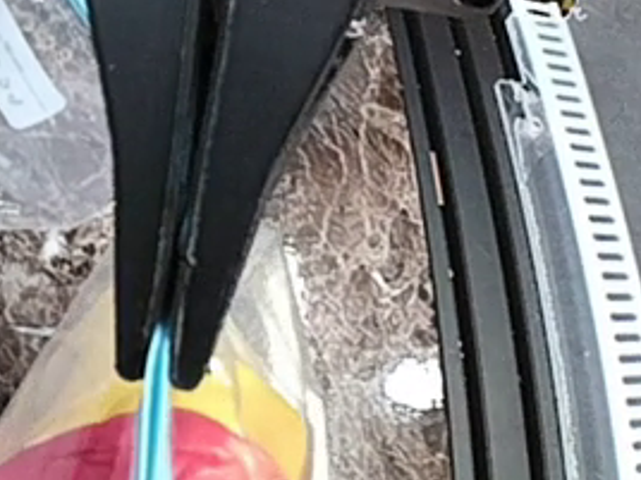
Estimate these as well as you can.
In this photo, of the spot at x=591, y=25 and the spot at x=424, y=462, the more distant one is the spot at x=591, y=25.
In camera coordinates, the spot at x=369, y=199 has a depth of 38.2cm.
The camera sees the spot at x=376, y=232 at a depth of 37.5cm.
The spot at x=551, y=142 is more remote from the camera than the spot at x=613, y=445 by 6.8cm.
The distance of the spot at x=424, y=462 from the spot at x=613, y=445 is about 10.1cm.
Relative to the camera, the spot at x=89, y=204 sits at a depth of 33.1cm.
